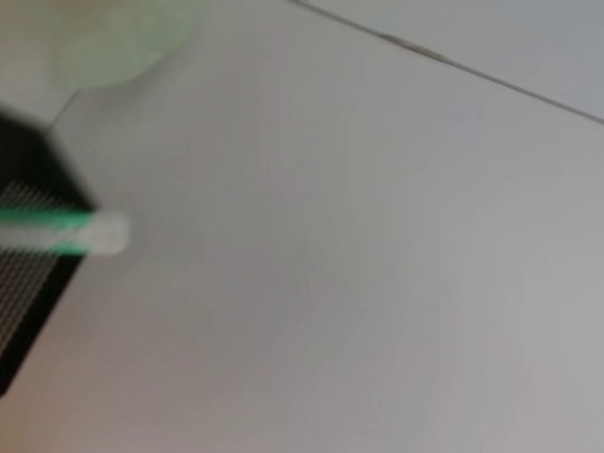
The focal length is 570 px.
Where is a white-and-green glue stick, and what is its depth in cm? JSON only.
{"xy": [42, 231], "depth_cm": 20.7}
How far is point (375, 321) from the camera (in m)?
0.327
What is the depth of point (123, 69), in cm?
33.1
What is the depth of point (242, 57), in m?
0.396
